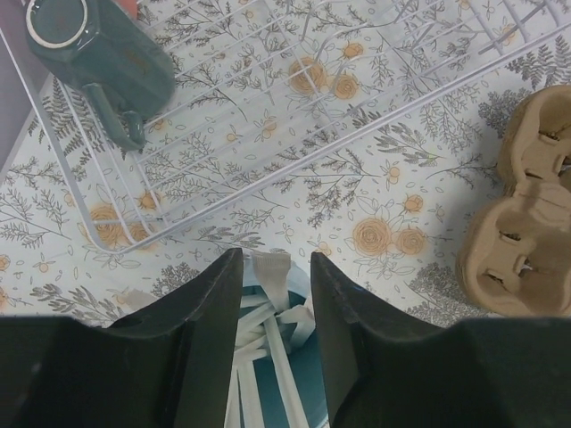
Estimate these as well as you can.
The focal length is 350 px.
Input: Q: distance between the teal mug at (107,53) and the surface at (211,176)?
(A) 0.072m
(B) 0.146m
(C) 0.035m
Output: B
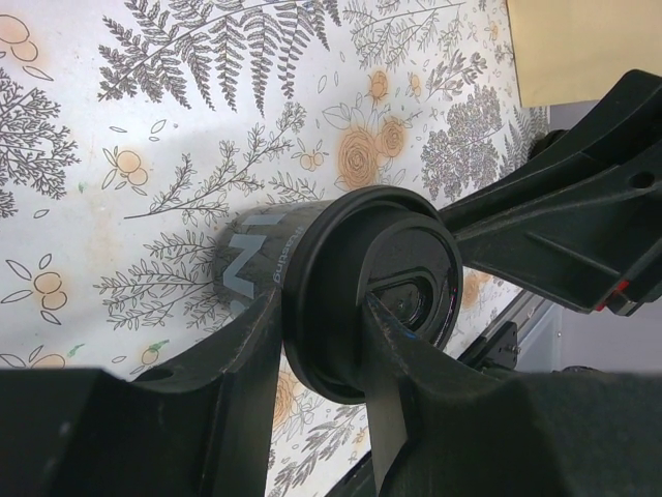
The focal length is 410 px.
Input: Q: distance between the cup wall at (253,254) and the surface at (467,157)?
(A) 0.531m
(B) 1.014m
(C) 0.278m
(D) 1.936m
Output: C
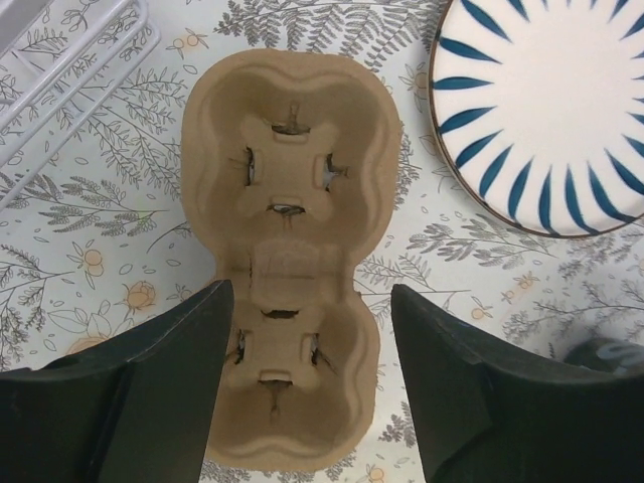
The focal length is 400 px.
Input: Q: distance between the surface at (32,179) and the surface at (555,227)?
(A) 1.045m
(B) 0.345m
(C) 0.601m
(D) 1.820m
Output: B
